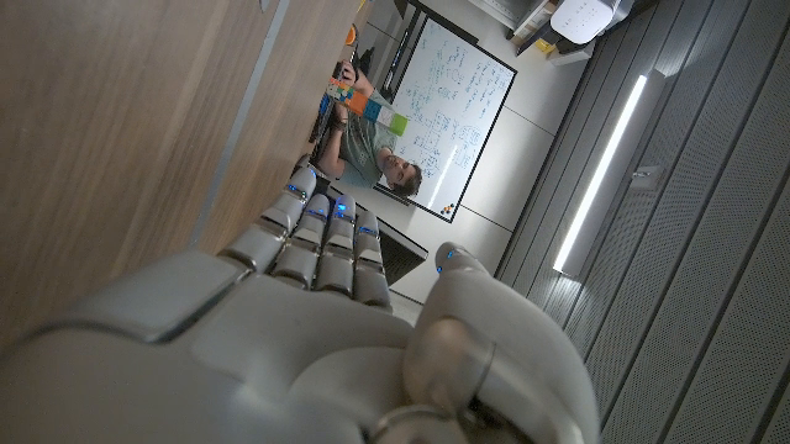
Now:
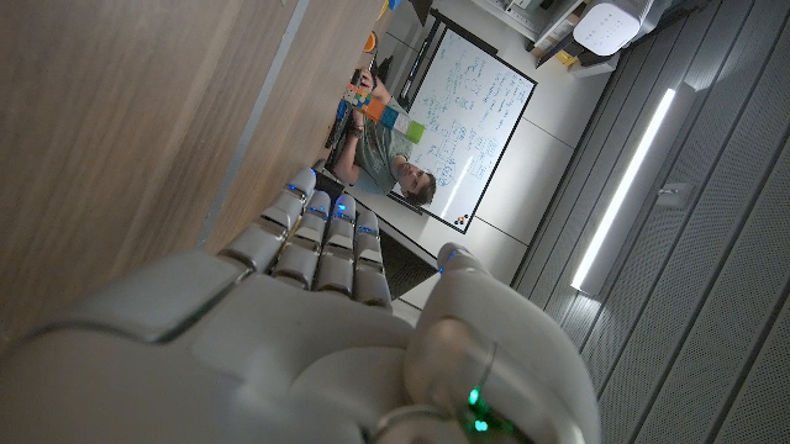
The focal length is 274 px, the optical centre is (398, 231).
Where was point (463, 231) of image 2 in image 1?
[449, 220]
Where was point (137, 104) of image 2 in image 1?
[132, 116]
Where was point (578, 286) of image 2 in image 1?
[560, 268]
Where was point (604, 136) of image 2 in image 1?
[582, 122]
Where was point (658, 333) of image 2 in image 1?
[633, 309]
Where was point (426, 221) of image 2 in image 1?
[413, 212]
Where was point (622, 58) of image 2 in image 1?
[598, 46]
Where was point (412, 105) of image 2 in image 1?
[396, 96]
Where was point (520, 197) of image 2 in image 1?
[503, 185]
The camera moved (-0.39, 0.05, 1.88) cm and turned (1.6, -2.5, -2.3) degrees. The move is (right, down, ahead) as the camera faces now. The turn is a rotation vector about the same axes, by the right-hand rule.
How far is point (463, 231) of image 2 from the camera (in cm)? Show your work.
Same point in image 1: (449, 220)
Lens distortion: small
Without the rotation = (449, 220) rotated by (-1.6, 2.5, 2.3) degrees = (462, 230)
Parallax in x = 462 - 463 = -1 px, too small to triangulate
Depth ≈ 210.2 cm
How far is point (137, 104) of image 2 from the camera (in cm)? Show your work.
Same point in image 1: (132, 116)
Lens distortion: small, but non-square pixels can throw off triangulation
Depth ≈ 14.5 cm
